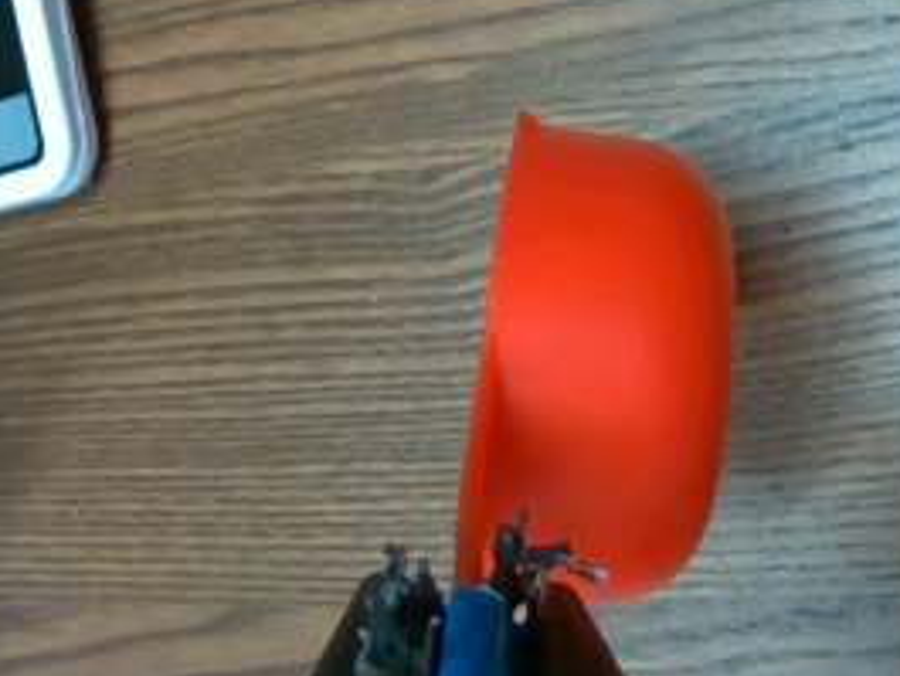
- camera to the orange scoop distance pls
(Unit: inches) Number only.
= 4.7
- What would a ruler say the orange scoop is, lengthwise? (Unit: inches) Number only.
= 2.0
